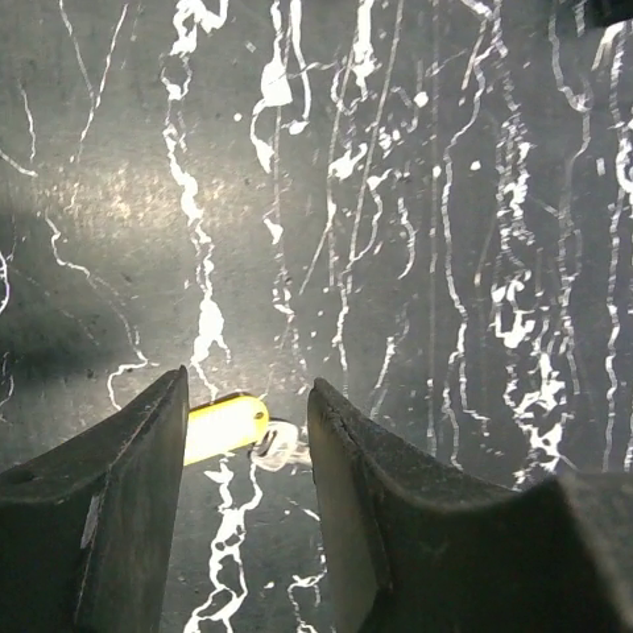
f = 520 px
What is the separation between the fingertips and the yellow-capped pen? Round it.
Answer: Roughly 9 cm.
